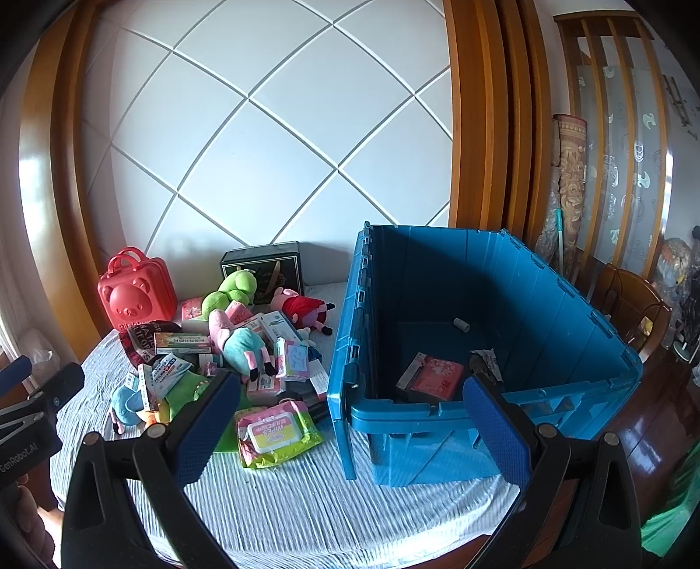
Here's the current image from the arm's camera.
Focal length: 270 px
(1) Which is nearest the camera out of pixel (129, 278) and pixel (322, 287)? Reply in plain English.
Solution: Pixel (129, 278), it seems.
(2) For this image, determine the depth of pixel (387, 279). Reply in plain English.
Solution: Roughly 74.2 cm from the viewpoint.
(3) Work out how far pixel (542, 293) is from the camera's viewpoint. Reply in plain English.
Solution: It's roughly 44.1 cm from the lens.
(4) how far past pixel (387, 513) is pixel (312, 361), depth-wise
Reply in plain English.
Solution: About 29.5 cm further away.
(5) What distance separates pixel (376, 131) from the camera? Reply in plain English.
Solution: It's about 81.7 cm away.
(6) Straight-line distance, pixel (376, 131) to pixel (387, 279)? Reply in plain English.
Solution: About 53.5 cm, straight-line.
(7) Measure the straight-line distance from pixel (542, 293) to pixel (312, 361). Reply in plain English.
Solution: 53.7 cm
